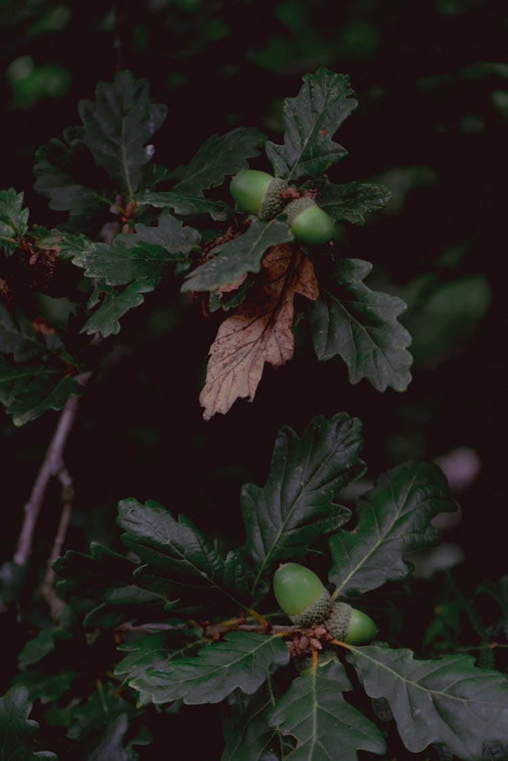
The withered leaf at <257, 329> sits 335 millimeters from the camera.
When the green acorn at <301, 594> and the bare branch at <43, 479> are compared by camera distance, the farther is the bare branch.
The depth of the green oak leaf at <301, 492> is 365 millimeters.
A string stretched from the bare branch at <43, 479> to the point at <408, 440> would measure 225 millimeters.
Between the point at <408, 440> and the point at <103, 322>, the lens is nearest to the point at <103, 322>.
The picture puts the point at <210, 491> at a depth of 531 millimeters.
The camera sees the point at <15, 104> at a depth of 510 millimeters.
